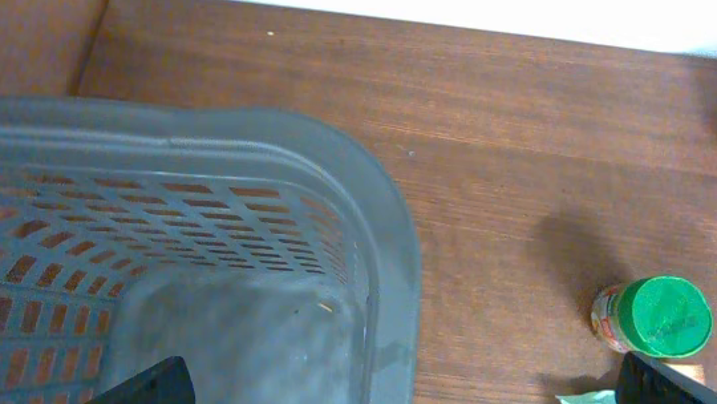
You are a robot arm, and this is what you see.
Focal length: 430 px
**Question:** The grey basket at (379, 214): how far in front of the fingers, along the direction the hand points?
**Answer:** About 8.5 cm along the axis.

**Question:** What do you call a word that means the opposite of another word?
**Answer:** An antonym

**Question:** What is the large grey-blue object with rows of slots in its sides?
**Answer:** It is a plastic basket.

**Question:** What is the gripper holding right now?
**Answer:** Nothing that can be seen

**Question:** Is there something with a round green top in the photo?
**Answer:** Yes, there is a small container with a round green top on the right.

**Question:** what sideways move puts the gripper in line with the grey basket at (379, 214)?
**Answer:** 1.1 cm left, approximately.

